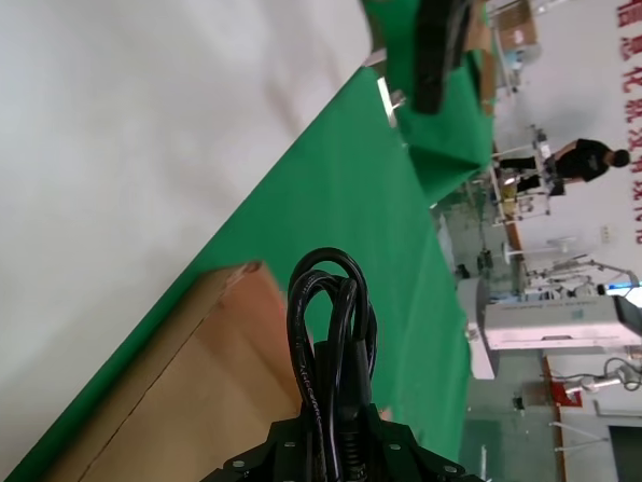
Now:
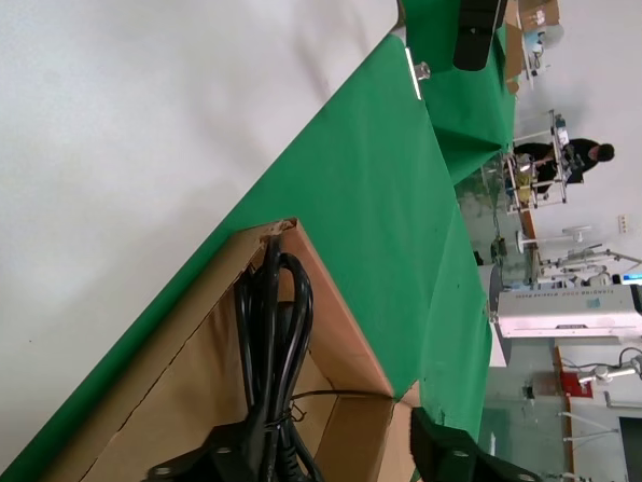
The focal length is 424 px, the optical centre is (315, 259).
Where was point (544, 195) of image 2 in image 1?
[528, 207]
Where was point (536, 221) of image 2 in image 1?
[522, 233]
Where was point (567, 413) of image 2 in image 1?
[557, 423]
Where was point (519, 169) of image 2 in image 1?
[504, 182]
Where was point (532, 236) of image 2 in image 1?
[518, 248]
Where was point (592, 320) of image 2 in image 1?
[577, 331]
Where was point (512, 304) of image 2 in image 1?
[498, 316]
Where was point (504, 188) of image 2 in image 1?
[489, 200]
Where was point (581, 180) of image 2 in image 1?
[563, 193]
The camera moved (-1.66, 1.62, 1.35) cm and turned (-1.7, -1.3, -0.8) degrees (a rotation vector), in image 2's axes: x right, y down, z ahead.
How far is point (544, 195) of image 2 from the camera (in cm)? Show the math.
Same point in image 1: (528, 207)
Lens distortion: small
With the camera's turn undone = (528, 207) rotated by (1.7, 1.3, 0.8) degrees = (542, 197)
Disparity in x = 542 - 544 = -2 px, too small to triangulate
Depth by eye: about 472.2 cm
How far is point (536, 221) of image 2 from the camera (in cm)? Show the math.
Same point in image 1: (522, 233)
Lens distortion: small
With the camera's turn undone = (522, 233) rotated by (1.7, 1.3, 0.8) degrees = (535, 223)
Disparity in y = 223 - 221 = 2 px, too small to triangulate
Depth by eye: about 519.2 cm
